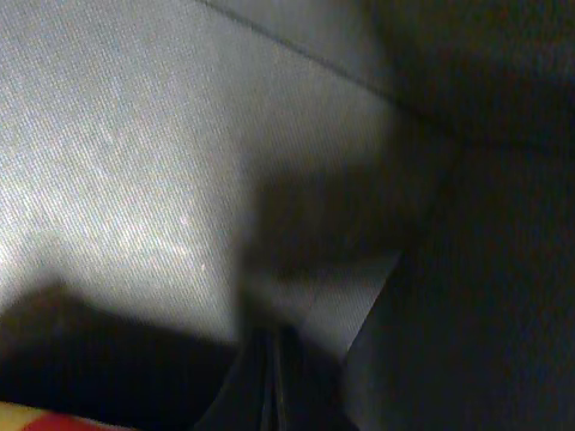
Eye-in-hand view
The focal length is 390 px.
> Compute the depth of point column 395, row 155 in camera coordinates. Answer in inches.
4.5 inches
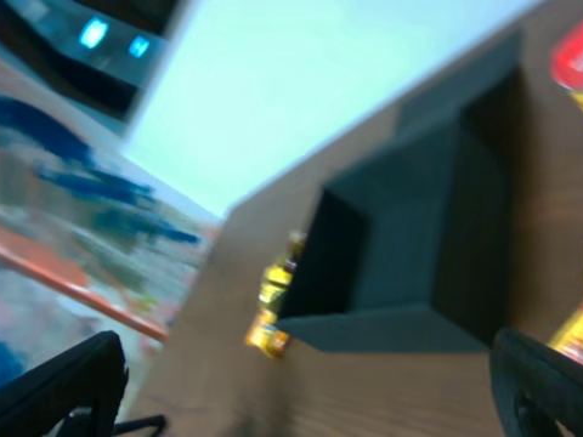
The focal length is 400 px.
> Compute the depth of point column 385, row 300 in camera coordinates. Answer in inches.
15.4 inches
